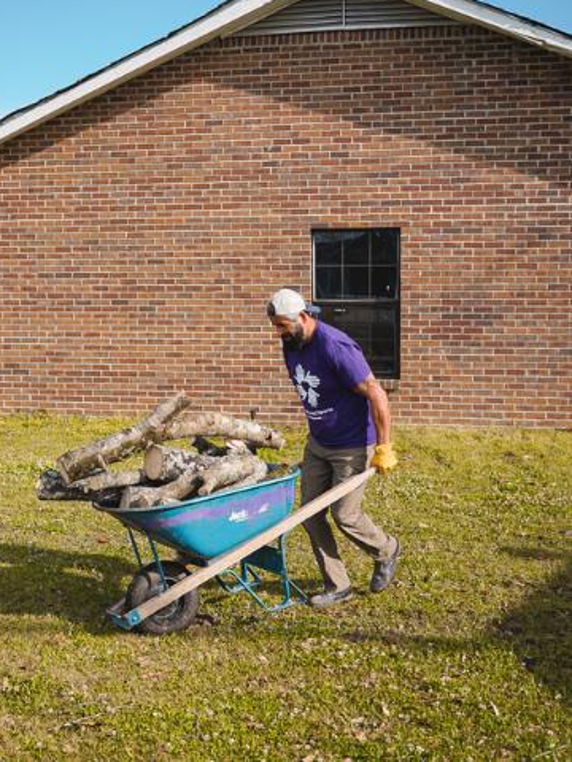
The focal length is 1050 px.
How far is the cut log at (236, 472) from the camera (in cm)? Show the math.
Opposite edges: (200, 480), (266, 463)
True span ≈ 38.0 cm
Span in pixels = √((266 − 200)² + (480 − 463)²) = 68 px
Distance = focal length × true span / span in pixels = 1050 × 38.0 / 68 = 586.8 cm
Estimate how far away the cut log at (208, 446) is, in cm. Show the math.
Opposite edges: (191, 442), (226, 454)
True span ≈ 22.7 cm
Span in pixels = √((226 − 191)² + (454 − 442)²) = 37 px
Distance = focal length × true span / span in pixels = 1050 × 22.7 / 37 = 644.2 cm
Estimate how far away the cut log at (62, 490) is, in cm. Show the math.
Opposite edges: (36, 494), (88, 495)
True span ≈ 31.1 cm
Span in pixels = √((88 − 36)² + (495 − 494)²) = 52 px
Distance = focal length × true span / span in pixels = 1050 × 31.1 / 52 = 628.0 cm
